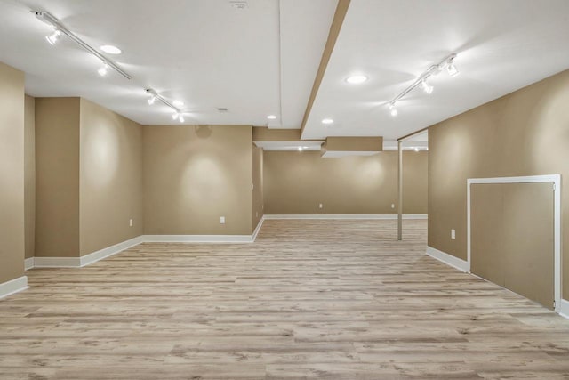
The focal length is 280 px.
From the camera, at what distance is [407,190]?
33.5 ft

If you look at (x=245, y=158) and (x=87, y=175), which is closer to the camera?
(x=87, y=175)

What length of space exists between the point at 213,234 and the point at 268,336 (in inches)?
161

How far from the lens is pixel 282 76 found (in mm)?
3215

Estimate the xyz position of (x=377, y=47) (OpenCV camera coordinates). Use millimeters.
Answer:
(750, -1148, 2223)

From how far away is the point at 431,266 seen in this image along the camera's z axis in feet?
14.3

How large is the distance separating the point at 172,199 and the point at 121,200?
106cm

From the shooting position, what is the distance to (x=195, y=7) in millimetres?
1994

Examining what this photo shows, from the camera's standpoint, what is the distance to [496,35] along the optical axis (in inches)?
79.0

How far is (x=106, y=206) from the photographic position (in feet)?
15.9

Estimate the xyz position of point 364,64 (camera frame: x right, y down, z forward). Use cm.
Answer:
(74, -115, 253)

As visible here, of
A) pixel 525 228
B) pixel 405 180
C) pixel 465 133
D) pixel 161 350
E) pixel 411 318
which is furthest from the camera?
pixel 405 180

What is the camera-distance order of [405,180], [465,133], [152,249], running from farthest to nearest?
[405,180] > [152,249] > [465,133]

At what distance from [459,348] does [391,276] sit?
1.75m

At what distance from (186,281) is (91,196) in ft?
7.53

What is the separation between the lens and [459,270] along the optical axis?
13.6 feet

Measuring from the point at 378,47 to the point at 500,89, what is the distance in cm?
196

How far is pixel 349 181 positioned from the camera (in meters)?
10.3

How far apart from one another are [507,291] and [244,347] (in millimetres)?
3199

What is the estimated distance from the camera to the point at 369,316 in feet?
8.66

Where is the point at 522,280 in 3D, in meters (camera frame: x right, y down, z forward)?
(2.71, 1.03, 3.14)

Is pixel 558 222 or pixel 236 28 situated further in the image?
pixel 558 222

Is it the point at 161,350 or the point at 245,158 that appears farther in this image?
the point at 245,158
